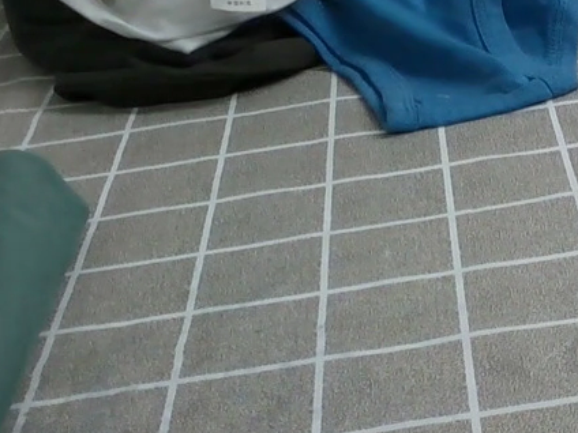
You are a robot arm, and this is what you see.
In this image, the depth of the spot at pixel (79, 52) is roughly 63 centimetres.
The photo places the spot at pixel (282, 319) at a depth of 43 centimetres.
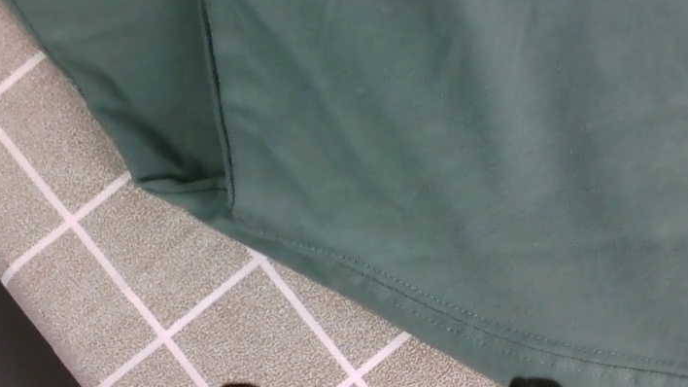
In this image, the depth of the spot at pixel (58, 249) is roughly 30 centimetres.
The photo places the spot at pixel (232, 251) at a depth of 29 centimetres.
